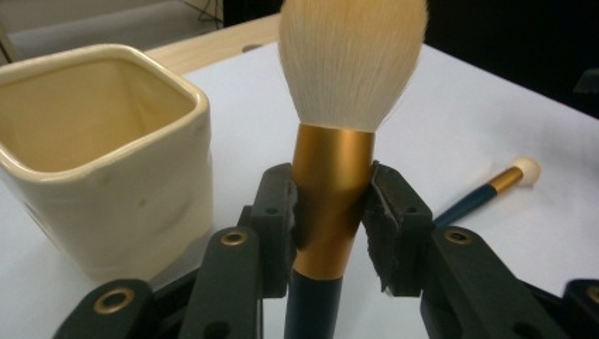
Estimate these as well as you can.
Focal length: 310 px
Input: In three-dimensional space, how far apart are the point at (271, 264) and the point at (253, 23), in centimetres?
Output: Around 52.5 centimetres.
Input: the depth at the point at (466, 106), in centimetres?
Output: Around 41.6 centimetres.
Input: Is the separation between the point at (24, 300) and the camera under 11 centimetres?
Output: Nope.
